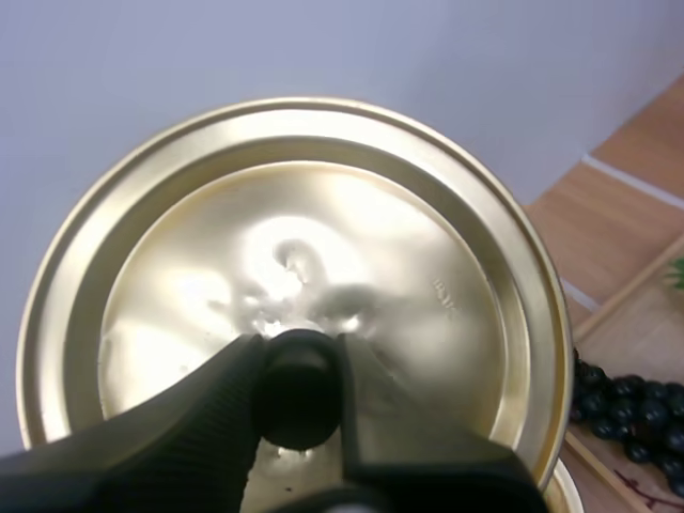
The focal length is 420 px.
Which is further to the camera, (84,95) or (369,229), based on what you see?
(84,95)

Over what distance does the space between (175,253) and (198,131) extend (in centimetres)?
4.5

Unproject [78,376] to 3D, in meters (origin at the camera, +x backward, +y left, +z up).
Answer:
(-0.147, 0.097, -0.043)

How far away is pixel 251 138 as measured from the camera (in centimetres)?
15.1

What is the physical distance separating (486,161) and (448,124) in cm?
9.0

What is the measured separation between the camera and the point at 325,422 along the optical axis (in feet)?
0.366

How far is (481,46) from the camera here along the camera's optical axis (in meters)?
0.321

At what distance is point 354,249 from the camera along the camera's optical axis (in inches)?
6.11

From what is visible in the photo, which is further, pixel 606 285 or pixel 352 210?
pixel 606 285

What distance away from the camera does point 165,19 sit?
187 millimetres

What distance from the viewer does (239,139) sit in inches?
5.94

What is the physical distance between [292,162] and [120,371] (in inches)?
3.92

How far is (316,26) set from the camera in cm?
23.2

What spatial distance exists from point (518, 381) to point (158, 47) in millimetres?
212

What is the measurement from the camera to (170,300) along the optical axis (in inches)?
5.95

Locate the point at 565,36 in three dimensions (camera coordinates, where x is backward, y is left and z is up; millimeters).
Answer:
(-375, -197, 199)

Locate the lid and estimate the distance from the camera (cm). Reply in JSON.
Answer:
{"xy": [429, 266], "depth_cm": 15.7}
